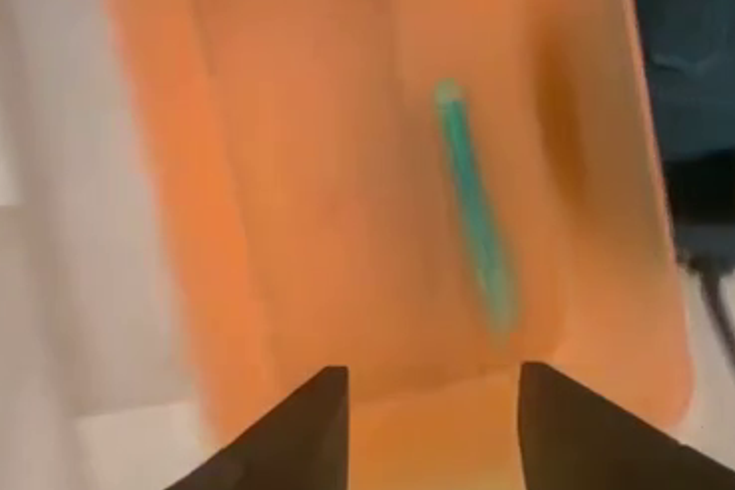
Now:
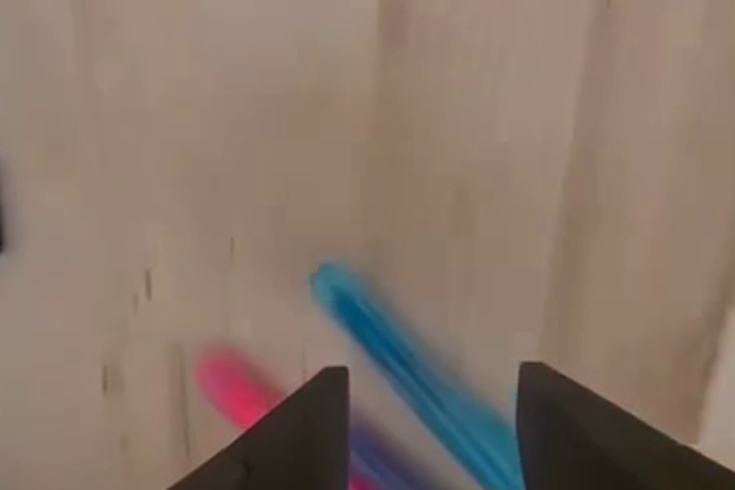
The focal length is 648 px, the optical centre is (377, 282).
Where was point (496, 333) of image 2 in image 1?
out of view
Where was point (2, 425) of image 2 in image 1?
out of view
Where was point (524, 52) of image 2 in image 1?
out of view
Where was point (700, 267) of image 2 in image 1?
out of view
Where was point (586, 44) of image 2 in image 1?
out of view
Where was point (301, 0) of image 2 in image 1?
out of view
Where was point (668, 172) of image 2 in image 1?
out of view
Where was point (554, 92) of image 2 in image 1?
out of view
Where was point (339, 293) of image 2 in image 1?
out of view
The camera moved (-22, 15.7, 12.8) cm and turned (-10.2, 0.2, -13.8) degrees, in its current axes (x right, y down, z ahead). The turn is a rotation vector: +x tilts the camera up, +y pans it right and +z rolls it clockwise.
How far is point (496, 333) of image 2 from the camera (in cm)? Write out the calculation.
Same point in image 1: out of view, so can't triangulate
Estimated depth: about 16.0 cm
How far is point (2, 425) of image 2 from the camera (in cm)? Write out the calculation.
Same point in image 1: out of view, so can't triangulate
Estimated depth: about 16.5 cm
